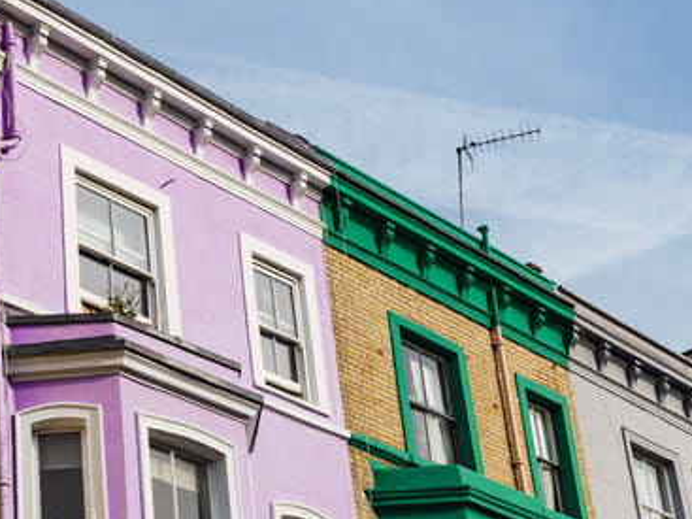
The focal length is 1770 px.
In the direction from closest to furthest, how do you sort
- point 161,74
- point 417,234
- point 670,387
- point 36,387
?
point 36,387 → point 161,74 → point 417,234 → point 670,387

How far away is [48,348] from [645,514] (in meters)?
12.9

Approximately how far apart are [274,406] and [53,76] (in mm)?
4700

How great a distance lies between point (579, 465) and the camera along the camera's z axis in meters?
26.6

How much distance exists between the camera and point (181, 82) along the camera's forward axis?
21584 mm

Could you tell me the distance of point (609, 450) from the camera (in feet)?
90.9

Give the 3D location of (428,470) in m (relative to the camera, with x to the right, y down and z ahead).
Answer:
(1.04, 2.67, 22.44)

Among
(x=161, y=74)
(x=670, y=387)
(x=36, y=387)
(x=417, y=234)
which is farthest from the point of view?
(x=670, y=387)

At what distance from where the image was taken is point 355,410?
22.7 metres

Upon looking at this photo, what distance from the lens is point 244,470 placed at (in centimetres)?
1928

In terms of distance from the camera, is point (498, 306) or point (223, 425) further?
point (498, 306)

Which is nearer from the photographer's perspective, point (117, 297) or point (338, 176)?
point (117, 297)

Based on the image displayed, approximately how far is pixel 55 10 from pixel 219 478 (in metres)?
5.63

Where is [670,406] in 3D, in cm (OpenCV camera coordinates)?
(536, 244, 2971)

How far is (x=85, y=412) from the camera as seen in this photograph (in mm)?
17809

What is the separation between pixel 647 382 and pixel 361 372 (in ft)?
26.0

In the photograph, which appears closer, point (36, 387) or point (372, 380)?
point (36, 387)

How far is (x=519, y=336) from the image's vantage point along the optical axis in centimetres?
2666

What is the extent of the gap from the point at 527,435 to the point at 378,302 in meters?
3.34

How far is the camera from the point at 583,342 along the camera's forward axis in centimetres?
2815

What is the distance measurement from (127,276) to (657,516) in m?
11.7

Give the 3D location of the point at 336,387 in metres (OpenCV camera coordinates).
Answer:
(-0.12, 1.63, 22.51)

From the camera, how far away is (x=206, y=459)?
19.1 m
